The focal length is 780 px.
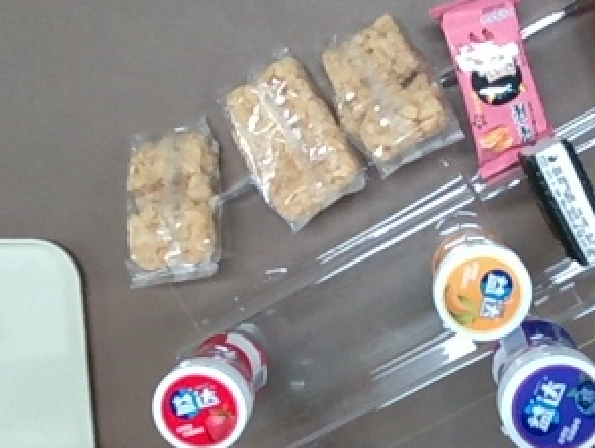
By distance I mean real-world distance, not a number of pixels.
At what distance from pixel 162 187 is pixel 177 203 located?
0.75 inches

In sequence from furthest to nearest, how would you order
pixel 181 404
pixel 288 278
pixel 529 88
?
pixel 288 278, pixel 529 88, pixel 181 404

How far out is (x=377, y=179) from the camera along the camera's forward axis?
23.24 inches

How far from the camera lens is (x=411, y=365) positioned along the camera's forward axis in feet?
1.981

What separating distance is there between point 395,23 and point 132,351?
0.325m

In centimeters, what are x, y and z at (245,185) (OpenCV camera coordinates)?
(-3.7, -2.8, 60.5)

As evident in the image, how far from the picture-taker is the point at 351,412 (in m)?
0.614

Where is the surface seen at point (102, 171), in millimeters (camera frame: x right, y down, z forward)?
(-146, -38, 627)

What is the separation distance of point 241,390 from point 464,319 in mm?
134

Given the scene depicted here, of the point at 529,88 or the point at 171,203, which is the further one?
the point at 171,203

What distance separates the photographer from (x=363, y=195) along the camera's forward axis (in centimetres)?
59.4

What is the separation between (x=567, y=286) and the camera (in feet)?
1.870

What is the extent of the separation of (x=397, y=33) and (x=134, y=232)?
0.763 feet

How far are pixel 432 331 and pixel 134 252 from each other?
0.229 meters

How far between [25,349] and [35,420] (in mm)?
60

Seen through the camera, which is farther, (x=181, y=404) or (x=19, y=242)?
(x=19, y=242)

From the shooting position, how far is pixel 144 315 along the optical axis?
635 millimetres

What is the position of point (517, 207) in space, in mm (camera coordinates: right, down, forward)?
(164, -12, 572)

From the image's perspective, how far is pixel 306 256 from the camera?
606 mm

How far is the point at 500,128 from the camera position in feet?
1.682

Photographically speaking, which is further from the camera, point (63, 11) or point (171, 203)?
point (63, 11)

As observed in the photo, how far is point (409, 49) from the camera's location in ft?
1.798

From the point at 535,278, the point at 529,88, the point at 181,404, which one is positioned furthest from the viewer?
the point at 535,278
